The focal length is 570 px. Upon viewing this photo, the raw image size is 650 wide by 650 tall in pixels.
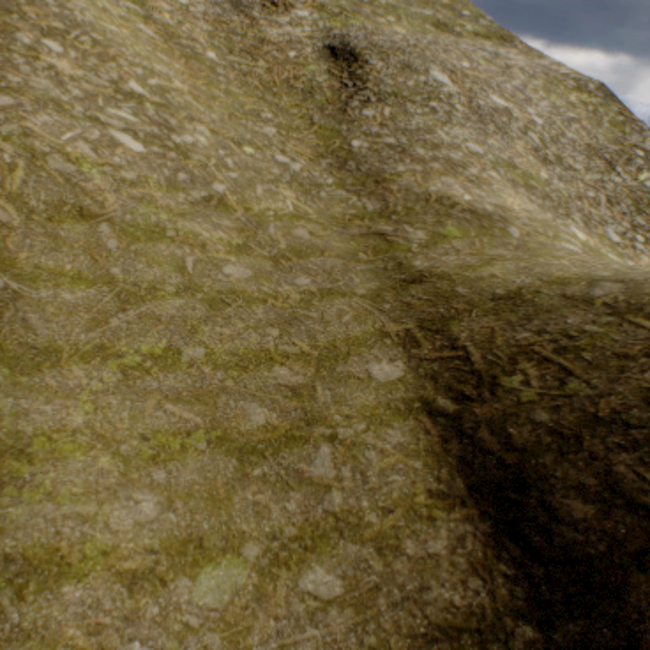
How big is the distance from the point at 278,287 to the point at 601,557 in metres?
13.2

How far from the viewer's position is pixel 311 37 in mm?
43172

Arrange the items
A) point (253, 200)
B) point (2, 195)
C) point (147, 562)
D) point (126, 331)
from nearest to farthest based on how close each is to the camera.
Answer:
point (147, 562) → point (126, 331) → point (2, 195) → point (253, 200)

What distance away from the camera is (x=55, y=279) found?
57.0 feet

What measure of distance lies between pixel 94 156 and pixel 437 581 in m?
19.5

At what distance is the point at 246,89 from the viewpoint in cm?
3439

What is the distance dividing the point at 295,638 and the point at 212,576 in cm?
233

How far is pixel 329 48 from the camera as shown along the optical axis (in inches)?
1629

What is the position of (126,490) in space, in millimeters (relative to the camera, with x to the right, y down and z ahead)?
(-5002, 4132, 13623)

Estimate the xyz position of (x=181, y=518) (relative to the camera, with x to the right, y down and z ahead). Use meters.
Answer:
(-3.63, 4.82, 13.68)

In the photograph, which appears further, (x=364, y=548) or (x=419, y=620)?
(x=364, y=548)

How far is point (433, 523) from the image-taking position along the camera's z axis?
1464 centimetres

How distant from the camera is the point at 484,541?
14298 millimetres

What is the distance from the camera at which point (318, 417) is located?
16852 mm

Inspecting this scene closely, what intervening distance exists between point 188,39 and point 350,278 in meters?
23.7

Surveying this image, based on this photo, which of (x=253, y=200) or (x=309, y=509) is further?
(x=253, y=200)

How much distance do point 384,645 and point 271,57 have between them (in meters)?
37.0

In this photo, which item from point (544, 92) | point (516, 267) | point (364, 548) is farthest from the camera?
point (544, 92)

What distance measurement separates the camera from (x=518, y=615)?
13086mm

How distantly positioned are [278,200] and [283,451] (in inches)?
553

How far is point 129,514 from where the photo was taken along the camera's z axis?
1323 centimetres

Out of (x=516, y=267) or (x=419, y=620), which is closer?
(x=419, y=620)

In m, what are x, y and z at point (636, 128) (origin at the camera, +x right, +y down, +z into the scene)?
(23.85, -15.20, 46.63)
